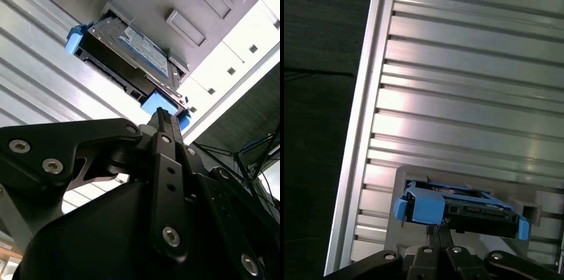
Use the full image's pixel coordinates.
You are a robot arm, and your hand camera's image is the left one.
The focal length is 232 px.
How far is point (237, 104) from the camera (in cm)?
118.0
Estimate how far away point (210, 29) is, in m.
0.292
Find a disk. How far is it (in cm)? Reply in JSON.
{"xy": [136, 49], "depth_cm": 21.3}
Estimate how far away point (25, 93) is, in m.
0.355
